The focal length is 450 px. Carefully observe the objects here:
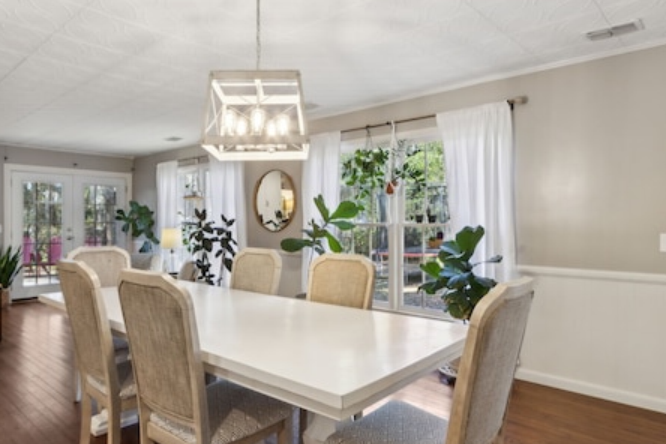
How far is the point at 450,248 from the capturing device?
3.29m

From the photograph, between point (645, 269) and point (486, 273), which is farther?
point (486, 273)

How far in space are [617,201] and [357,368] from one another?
2.60m

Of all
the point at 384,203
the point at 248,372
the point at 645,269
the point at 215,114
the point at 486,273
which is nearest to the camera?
the point at 248,372

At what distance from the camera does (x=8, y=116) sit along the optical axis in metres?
4.74

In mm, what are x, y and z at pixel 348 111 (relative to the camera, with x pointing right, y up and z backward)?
(156, 1129, -4618)

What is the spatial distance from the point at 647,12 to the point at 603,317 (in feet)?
6.26

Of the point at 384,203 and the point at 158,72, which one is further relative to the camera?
the point at 384,203

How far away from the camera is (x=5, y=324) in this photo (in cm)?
513

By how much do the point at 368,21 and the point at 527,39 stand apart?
107 cm

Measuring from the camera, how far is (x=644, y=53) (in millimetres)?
3021

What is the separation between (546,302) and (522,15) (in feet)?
6.58

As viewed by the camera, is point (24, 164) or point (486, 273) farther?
point (24, 164)

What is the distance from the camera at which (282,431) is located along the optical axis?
1822 millimetres

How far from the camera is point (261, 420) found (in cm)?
173

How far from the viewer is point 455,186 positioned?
12.4 ft

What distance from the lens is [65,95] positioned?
157 inches

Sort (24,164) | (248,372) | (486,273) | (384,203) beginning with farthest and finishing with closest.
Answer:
(24,164) > (384,203) > (486,273) > (248,372)

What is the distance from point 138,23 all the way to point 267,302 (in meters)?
1.78

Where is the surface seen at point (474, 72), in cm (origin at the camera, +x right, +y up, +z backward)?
(110, 116, -355)

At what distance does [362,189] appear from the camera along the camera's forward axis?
14.6 feet

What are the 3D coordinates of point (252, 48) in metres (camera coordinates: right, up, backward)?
(-0.54, 1.15, -2.97)

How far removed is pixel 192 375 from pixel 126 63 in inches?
102
